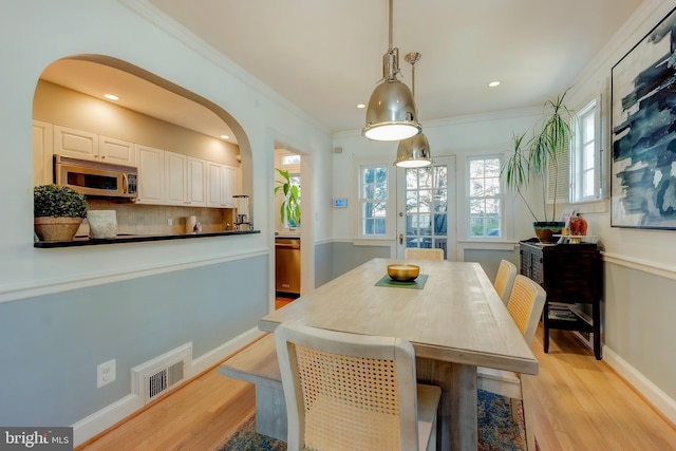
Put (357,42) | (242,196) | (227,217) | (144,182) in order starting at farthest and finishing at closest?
(227,217), (144,182), (242,196), (357,42)

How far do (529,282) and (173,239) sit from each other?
2246mm

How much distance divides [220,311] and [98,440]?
1066 mm

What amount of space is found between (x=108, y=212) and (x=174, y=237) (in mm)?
436

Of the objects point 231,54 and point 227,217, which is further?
point 227,217

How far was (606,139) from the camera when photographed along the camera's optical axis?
2436mm

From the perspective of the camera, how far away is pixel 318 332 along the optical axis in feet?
2.62

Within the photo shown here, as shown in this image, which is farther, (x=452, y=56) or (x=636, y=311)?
(x=452, y=56)

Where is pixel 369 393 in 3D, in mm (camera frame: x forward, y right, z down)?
(835, 87, 470)

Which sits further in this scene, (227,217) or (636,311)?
(227,217)

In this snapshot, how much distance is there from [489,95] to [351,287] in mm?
2869

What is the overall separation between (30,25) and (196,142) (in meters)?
3.42

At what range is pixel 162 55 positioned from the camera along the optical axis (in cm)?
204

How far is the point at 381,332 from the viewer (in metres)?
1.13

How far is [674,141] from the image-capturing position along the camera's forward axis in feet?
5.40

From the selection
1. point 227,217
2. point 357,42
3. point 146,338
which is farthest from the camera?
point 227,217

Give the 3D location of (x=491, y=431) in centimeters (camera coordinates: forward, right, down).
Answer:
(170, 88, 117)

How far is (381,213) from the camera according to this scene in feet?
14.8

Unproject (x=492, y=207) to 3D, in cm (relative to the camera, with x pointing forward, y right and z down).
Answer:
(395, 205, -24)

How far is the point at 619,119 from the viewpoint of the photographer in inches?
87.3

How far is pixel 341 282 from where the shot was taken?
1.96m

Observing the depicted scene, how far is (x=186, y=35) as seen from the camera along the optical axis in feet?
7.11

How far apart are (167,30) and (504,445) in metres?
3.27
